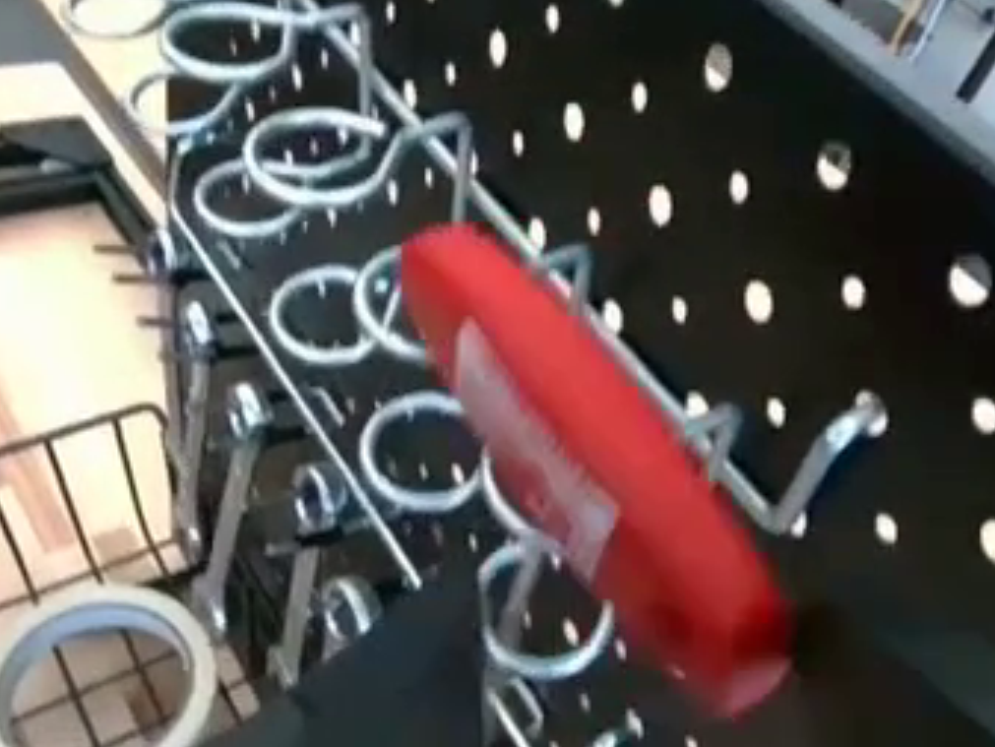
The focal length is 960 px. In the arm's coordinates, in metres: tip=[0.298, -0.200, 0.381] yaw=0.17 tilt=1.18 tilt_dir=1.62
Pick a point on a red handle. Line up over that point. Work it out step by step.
Red handle: pixel (597, 470)
Spot straight below the gripper: (649, 614)
Gap right in the image ≈ -0.009 m
Gap up in the image ≈ 0.011 m
Image right, in the arm's axes = (cos(yaw), sin(yaw)) = (cos(0.17), sin(0.17)) = (0.986, 0.169)
Image up, in the arm's axes = (-sin(yaw), cos(yaw)) = (-0.169, 0.986)
Move = gap right × image right + gap up × image up = -0.009 × (0.986, 0.169) + 0.011 × (-0.169, 0.986) = (-0.011, 0.009) m
Target = tip + move = (0.298, -0.200) + (-0.011, 0.009) = (0.287, -0.191) m
Length of the move = √((-0.011)² + 0.009²) = 0.014 m
Lined up already (within 0.02 m)? 0.014 < 0.02, so yes
